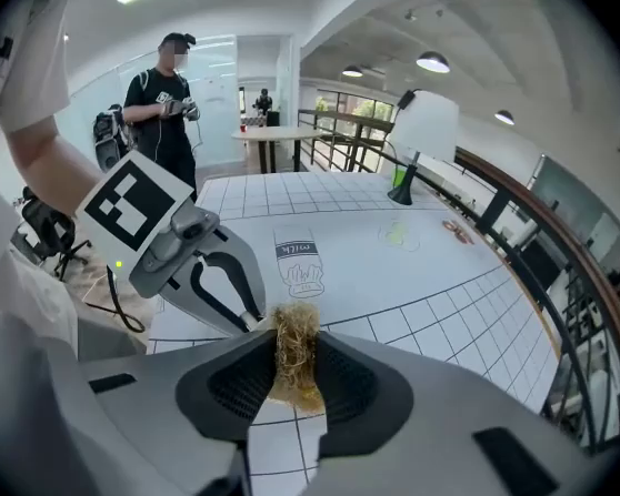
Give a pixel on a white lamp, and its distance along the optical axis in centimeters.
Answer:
[423,125], 35.4 centimeters

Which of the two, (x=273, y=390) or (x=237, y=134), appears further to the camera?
(x=237, y=134)

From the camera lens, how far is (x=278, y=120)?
11.308 ft

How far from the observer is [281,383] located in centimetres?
9.4

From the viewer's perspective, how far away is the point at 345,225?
43.2 centimetres

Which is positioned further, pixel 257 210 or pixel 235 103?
pixel 235 103

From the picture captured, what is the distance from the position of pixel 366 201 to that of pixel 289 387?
546 millimetres

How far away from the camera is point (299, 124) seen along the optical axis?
2.962 meters

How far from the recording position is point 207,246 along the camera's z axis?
0.502ft

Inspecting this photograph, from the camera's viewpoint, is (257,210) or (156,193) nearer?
(156,193)

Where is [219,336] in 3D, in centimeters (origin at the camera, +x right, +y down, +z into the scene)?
(-13.8, 13.7, 21.8)

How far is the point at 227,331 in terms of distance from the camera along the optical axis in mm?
147

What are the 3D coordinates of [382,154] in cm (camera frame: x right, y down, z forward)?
(54.5, -69.1, 111.9)

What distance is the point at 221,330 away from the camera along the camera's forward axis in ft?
0.473

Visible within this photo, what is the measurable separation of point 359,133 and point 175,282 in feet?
5.759

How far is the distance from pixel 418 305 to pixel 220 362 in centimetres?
34.2

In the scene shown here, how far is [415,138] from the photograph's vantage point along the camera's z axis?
0.382m

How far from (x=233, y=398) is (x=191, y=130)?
3.804m
